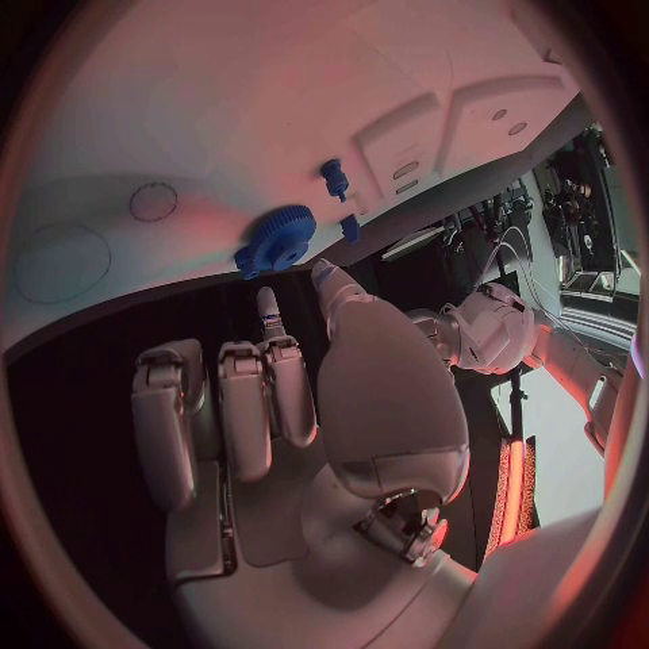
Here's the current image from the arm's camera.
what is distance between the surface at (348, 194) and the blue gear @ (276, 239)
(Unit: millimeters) 72 mm
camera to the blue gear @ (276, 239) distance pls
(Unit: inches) 5.3 in
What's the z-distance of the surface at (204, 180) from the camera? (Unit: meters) 0.064 m
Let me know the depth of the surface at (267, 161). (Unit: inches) 3.0 in
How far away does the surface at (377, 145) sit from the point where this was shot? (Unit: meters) 0.082 m
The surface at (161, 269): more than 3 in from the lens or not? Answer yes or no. yes
